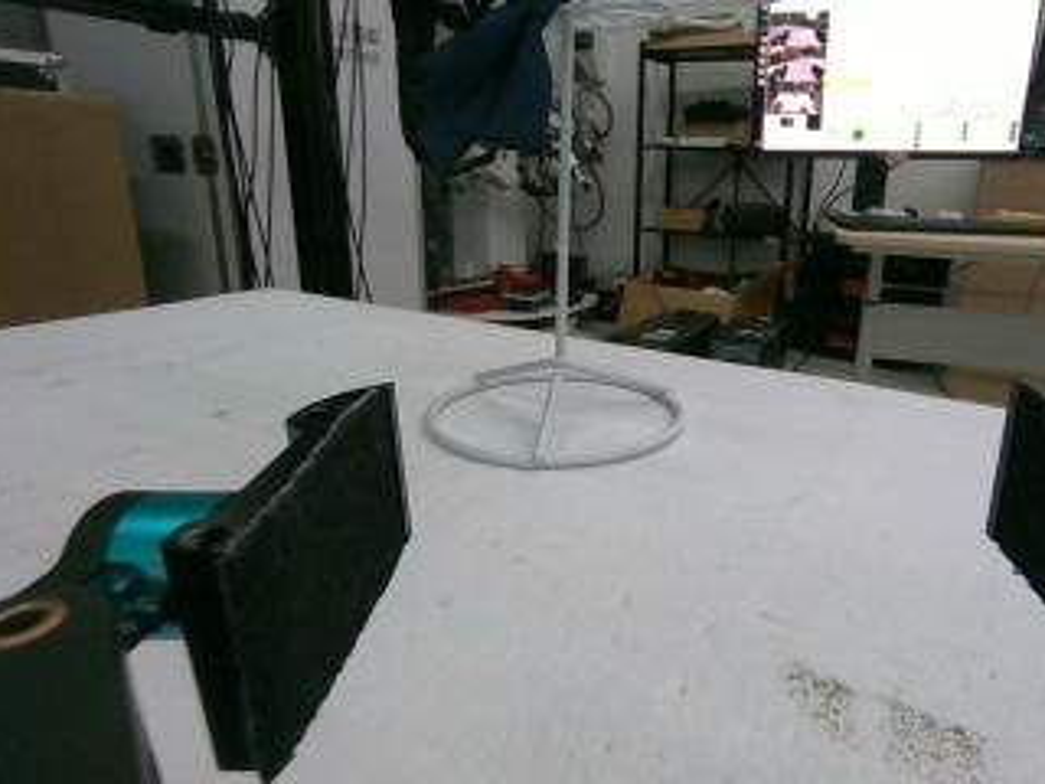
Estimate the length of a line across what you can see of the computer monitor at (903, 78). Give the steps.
Physical size ≈ 58.3 cm
Edges: (755, 78), (1027, 78)
Size in the image = 1027 - 755 = 272 px
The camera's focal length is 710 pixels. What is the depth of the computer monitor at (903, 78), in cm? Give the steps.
Depth = focal length × physical size / size in the image = 710 × 58.3 / 272 = 152.2 cm
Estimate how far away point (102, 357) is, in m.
0.471
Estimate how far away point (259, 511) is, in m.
0.063
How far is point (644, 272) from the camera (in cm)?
351.2
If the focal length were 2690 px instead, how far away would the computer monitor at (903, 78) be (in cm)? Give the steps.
Depth = focal length × physical size / size in the image = 2690 × 58.3 / 272 = 576.6 cm
